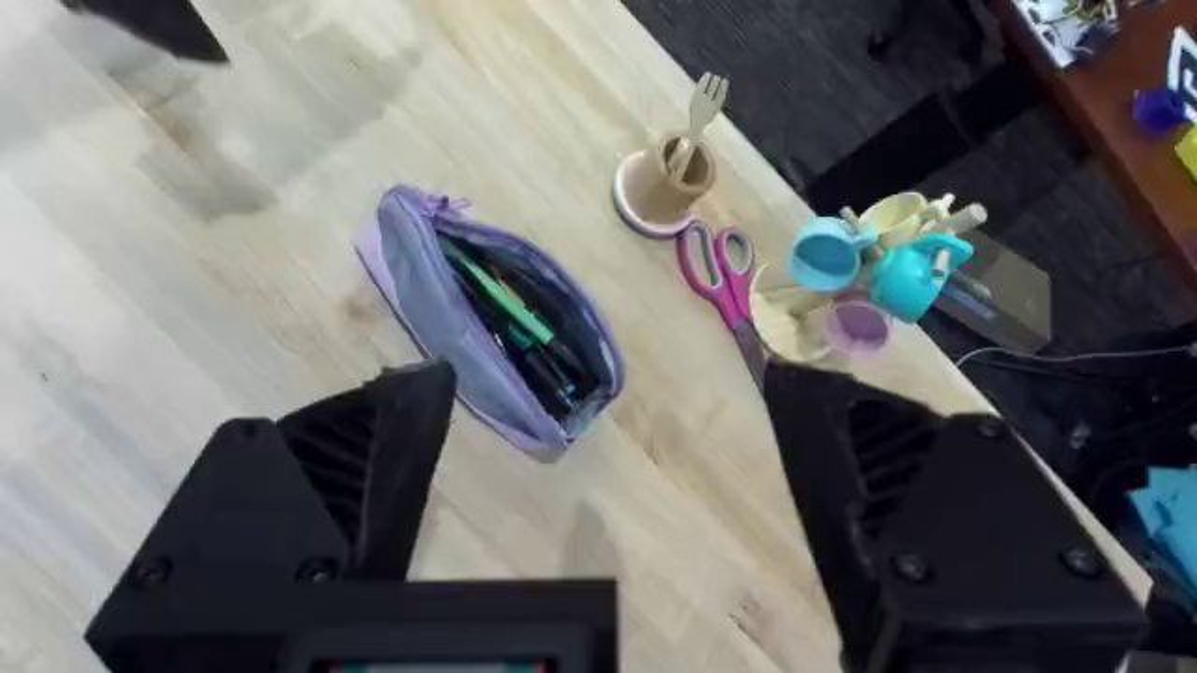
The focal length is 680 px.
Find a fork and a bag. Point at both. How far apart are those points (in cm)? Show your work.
Fork: pixel (707, 96), depth ~ 54.3 cm
Bag: pixel (401, 253), depth ~ 44.8 cm
Difference across the image ~ 25.4 cm
Depth difference = 54.3 - 44.8 = 9.5 cm
Total distance = sqrt(difference across the image**2 + depth difference**2) = sqrt(25.4**2 + 9.5**2) = 27.1 cm
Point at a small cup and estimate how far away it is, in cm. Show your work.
Position in the image: (825, 255)
Edge pixels: (823, 290), (839, 219)
Size in pixels = sqrt((839 - 823)**2 + (290 - 219)**2) = 73 px
Physical size ~ 6.0 cm
Depth = focal length * physical size / size in pixels = 680 * 6.0 / 73 = 55.9 cm
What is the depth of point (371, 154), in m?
0.533
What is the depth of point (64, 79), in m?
0.466
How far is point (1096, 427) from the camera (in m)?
2.042
